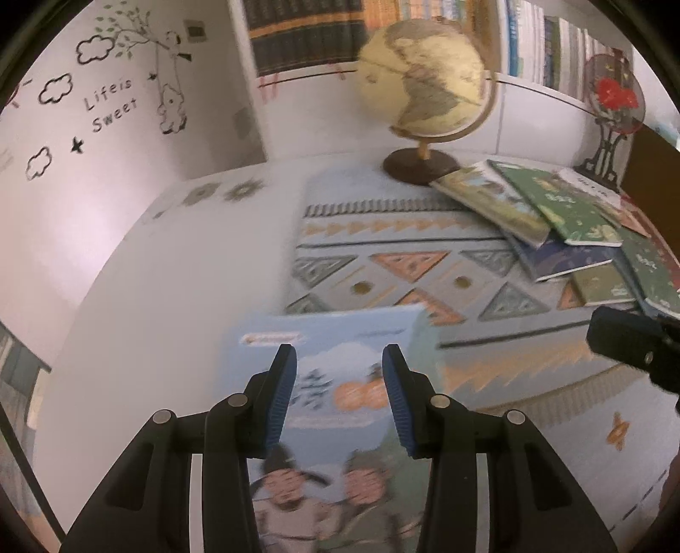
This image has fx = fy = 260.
viewer distance to the spot at pixel (264, 95):
15.5 inches
Euclidean the spot at pixel (386, 302)–the spot at pixel (306, 273):
3.4 inches
the spot at pixel (306, 273) depth estimate:
10.6 inches
